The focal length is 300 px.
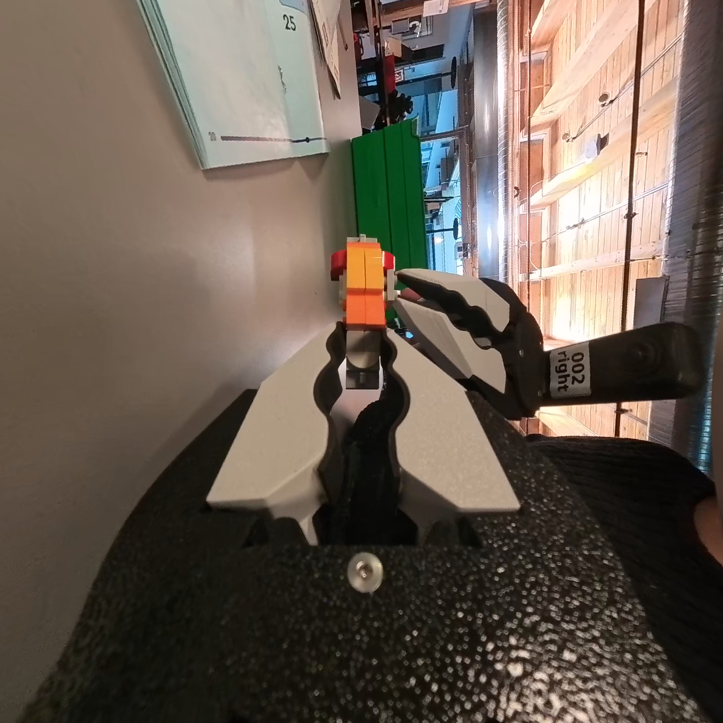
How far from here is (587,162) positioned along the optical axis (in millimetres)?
3583

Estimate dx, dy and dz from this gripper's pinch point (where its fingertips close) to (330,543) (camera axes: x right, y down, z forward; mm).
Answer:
(-21, 135, 48)

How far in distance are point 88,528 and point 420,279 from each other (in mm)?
151

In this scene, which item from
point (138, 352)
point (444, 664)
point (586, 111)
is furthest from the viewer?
point (586, 111)

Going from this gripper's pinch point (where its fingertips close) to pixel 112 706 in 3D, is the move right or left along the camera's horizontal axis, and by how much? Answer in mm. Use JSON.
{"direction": "left", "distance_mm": 31}

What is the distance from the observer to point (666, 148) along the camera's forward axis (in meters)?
2.81

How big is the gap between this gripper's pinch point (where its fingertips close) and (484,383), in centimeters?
8.5

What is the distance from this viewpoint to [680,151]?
188.9 centimetres

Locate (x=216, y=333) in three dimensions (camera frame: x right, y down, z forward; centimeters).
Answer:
(-5.2, -1.0, 10.9)

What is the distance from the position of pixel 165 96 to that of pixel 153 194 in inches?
1.33

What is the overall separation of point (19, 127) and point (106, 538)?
83 mm

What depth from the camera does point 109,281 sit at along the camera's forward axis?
2.79 inches

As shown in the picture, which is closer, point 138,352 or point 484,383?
point 138,352

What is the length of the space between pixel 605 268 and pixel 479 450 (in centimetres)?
500.2

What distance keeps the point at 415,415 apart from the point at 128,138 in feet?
0.34

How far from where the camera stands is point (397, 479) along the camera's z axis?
0.07 metres

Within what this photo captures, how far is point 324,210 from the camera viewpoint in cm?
27.3

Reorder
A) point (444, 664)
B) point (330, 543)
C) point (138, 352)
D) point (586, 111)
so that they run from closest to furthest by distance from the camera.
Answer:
point (444, 664), point (138, 352), point (330, 543), point (586, 111)

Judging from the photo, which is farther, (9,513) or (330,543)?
(330,543)

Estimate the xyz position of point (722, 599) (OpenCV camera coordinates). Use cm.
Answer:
(18.7, 12.4, 15.7)

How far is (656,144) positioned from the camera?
291.4 cm

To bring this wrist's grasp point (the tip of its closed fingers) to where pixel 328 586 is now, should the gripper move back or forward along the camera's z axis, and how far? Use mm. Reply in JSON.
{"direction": "back", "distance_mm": 104}

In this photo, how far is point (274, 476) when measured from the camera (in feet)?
0.23

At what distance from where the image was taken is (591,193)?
411.2 centimetres

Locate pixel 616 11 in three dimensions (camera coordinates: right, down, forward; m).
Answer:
(2.601, -3.559, 3.088)

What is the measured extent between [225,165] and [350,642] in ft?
0.48

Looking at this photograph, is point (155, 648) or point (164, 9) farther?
point (164, 9)
